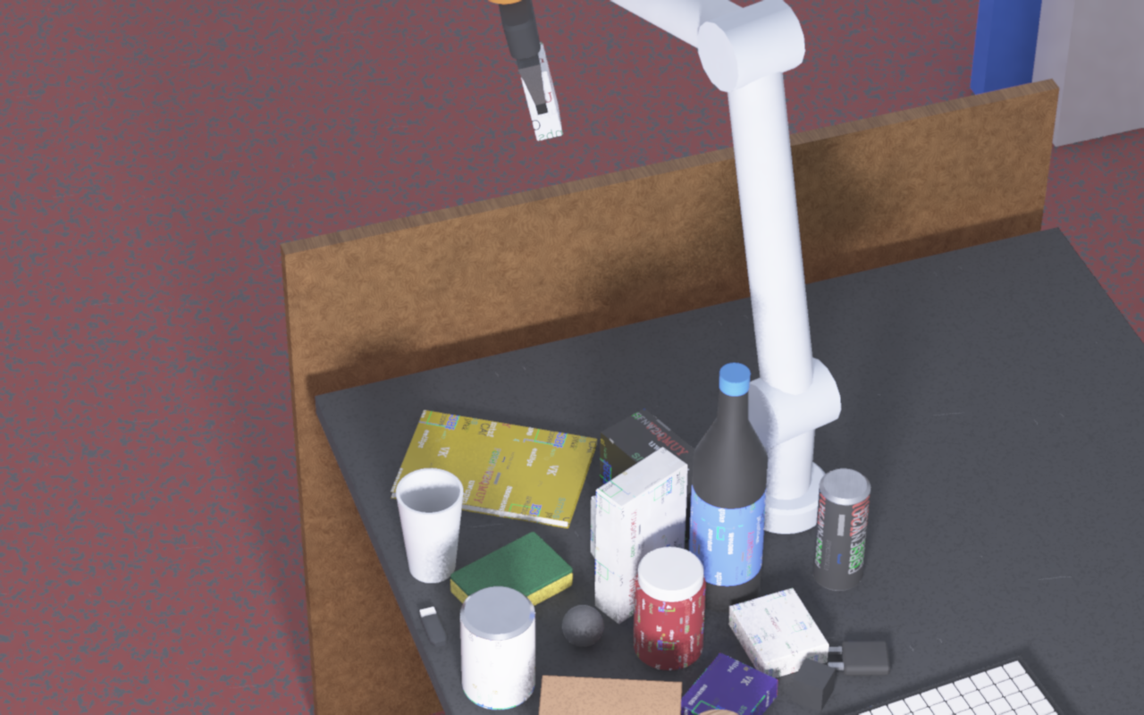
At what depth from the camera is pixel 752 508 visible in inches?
126.72

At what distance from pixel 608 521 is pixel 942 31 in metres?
2.159

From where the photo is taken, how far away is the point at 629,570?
10.683ft

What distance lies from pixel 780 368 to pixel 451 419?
1.395 feet

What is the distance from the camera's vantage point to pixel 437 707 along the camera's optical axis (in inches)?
159.57

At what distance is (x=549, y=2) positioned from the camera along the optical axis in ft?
17.178

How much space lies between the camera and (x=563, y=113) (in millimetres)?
5008

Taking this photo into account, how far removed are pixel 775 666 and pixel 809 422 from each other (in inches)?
10.32

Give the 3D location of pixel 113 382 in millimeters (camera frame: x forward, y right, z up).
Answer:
(4529, -655, -35)

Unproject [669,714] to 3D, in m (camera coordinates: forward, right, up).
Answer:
(3.079, 0.095, -0.346)

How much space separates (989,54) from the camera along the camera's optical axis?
16.285 feet

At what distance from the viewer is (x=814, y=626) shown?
3256 mm

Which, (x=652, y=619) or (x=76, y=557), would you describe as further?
(x=76, y=557)

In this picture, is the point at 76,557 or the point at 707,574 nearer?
the point at 707,574

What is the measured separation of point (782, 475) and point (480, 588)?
1.131ft

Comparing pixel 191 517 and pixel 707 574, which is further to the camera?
pixel 191 517

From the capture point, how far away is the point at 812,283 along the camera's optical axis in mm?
3708
